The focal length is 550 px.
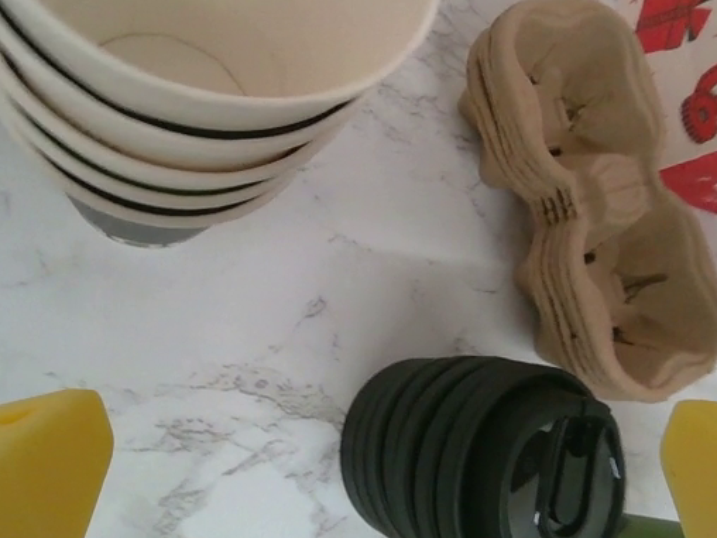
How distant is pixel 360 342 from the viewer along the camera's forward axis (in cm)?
28.2

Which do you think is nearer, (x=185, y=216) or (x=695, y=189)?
(x=185, y=216)

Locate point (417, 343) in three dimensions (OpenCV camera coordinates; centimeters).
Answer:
(3.1, 4.0, 29.5)

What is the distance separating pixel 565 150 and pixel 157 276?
0.24 metres

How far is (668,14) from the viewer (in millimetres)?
367

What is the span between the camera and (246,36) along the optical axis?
17.9 centimetres

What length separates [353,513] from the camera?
267 mm

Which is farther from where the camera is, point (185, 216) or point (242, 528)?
point (242, 528)

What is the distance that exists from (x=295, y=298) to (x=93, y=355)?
0.09m

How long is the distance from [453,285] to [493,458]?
133 millimetres

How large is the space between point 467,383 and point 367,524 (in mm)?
104

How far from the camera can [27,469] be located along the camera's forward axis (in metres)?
0.08

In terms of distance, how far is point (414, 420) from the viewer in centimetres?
21.9

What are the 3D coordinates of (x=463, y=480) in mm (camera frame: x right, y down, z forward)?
(37, 74, 192)

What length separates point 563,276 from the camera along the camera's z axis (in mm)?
260

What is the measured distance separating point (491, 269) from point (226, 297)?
0.15 meters

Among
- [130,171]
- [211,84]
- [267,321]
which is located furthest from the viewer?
[267,321]

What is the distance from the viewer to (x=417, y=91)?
32.1 centimetres

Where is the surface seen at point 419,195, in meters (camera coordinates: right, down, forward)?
(0.035, -0.042, 0.311)

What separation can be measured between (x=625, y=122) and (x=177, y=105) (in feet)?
0.94

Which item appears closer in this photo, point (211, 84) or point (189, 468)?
point (211, 84)

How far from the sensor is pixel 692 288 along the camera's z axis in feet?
0.97

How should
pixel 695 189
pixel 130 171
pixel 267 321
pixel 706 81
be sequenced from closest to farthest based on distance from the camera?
1. pixel 130 171
2. pixel 267 321
3. pixel 706 81
4. pixel 695 189
